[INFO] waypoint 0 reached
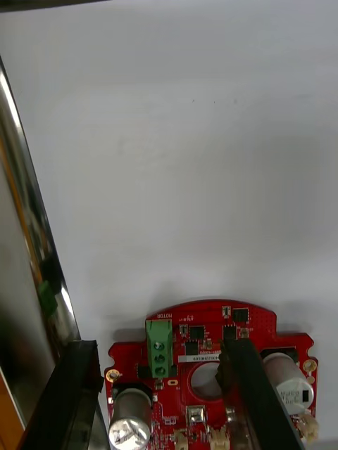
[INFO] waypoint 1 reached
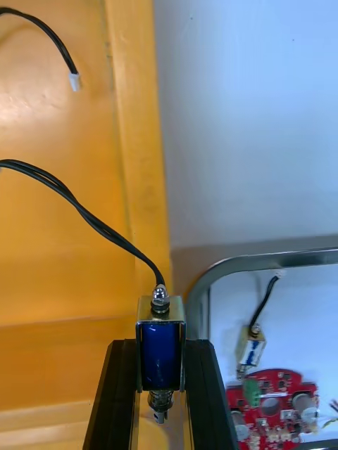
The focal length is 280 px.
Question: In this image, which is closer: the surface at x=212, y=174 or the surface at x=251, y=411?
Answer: the surface at x=212, y=174

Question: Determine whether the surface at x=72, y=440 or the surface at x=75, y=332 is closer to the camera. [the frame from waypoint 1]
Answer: the surface at x=72, y=440

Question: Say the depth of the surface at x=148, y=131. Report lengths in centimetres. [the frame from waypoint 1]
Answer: 10.7 centimeters

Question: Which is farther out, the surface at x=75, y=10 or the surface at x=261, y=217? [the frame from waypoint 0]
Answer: the surface at x=261, y=217

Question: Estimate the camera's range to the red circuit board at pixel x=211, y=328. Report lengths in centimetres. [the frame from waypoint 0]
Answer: 11.3 centimeters

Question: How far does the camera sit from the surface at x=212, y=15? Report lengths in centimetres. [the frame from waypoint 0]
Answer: 8.2 centimeters

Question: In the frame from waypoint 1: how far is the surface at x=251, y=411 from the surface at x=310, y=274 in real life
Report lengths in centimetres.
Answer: 13.8 centimeters

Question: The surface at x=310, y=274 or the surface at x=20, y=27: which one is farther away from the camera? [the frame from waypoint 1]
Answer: the surface at x=310, y=274

